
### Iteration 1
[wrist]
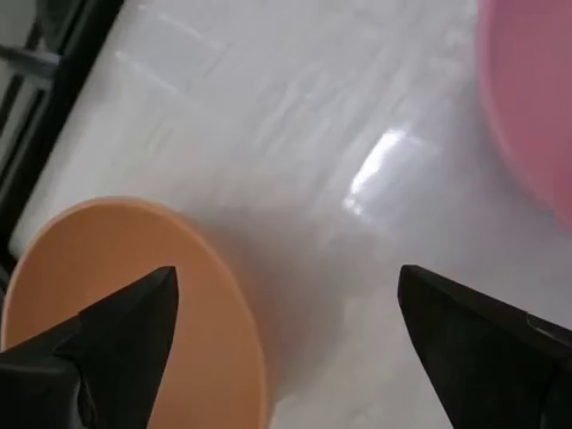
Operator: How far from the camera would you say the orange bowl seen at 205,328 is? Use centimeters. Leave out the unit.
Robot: 23.4
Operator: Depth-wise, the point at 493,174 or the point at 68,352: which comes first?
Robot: point at 68,352
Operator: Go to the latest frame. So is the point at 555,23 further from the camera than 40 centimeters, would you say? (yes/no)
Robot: no

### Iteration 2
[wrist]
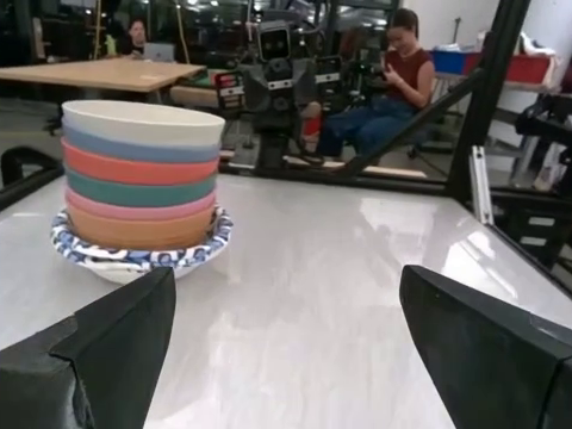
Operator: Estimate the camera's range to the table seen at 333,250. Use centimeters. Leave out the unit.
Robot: 52.8
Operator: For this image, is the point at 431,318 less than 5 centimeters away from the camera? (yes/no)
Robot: no
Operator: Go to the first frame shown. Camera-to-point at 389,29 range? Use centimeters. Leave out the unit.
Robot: 21.0
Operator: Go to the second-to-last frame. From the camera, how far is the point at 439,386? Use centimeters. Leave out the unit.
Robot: 9.1
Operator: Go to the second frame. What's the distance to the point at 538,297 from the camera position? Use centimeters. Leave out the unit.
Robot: 48.5
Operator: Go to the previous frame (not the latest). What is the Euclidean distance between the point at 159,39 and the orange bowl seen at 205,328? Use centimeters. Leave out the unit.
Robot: 19.5
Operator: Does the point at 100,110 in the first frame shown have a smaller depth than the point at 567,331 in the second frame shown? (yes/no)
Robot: no
